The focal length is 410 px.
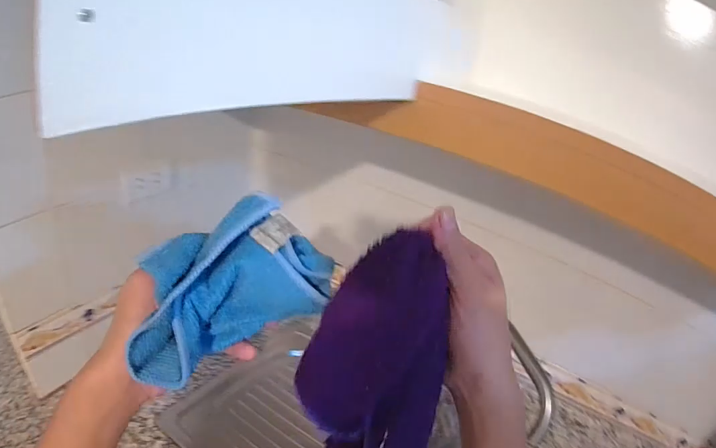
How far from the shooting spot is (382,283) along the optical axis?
8.65 inches

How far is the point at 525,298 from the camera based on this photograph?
2.376 ft

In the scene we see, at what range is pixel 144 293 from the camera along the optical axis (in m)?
0.216

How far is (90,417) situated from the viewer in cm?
19.4

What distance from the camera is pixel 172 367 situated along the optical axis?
0.208 meters

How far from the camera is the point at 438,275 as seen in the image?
22.9cm

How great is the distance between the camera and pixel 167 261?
0.671 feet

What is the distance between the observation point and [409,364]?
0.212 m
